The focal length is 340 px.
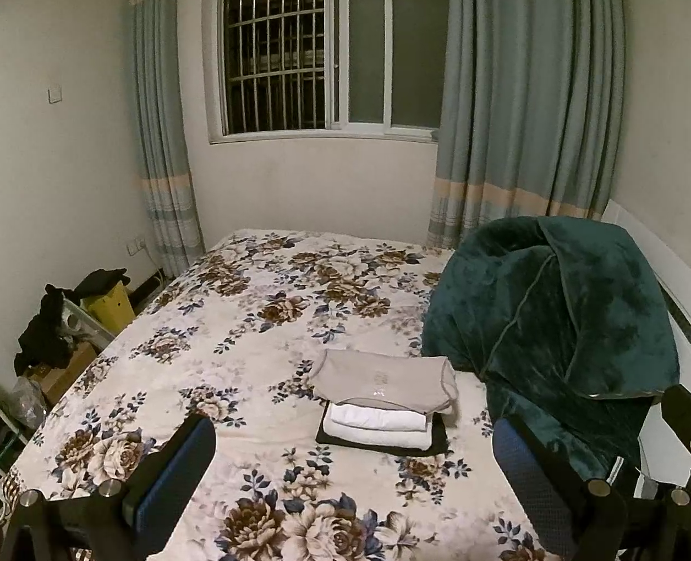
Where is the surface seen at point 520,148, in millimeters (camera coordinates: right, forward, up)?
(790, 1329, 630)

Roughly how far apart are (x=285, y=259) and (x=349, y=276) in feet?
1.038

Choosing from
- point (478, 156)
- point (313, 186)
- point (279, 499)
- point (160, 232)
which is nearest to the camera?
point (279, 499)

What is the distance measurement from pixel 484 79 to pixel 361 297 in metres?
1.099

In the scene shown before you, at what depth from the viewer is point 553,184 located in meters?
1.334

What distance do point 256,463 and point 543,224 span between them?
1.134 meters

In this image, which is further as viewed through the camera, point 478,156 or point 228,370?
point 478,156

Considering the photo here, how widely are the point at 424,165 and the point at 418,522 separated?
1519mm

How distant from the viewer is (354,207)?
1822mm

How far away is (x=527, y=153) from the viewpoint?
4.373 feet

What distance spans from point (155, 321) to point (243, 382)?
0.504 meters

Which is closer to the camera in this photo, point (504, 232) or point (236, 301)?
point (504, 232)

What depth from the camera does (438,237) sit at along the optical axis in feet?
5.343

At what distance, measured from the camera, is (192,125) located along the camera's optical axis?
183.1 centimetres

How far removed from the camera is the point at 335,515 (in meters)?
0.578

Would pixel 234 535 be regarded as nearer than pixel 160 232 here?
Yes

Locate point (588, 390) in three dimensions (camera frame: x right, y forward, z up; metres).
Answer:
(0.624, 0.672, -0.266)

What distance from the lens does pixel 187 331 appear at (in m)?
1.065

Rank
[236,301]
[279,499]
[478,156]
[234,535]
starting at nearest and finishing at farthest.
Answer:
[234,535] < [279,499] < [236,301] < [478,156]

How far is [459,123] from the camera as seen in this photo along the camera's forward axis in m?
1.324

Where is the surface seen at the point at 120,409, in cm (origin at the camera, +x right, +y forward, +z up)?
(-65.5, 77.0, -35.1)

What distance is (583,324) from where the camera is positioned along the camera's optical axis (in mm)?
747

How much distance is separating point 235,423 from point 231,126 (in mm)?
1886
